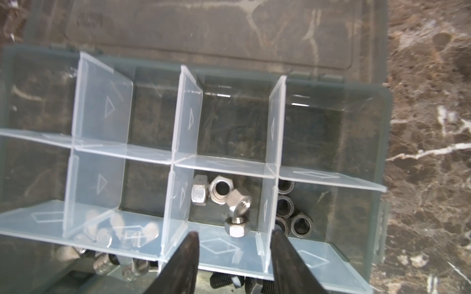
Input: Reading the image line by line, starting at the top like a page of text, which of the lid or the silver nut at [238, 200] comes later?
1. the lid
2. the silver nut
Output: 2
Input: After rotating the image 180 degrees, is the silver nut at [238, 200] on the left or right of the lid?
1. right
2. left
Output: 1
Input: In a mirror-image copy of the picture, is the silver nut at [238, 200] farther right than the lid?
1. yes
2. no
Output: 1
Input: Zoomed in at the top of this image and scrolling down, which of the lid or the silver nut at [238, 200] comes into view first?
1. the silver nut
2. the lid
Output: 2
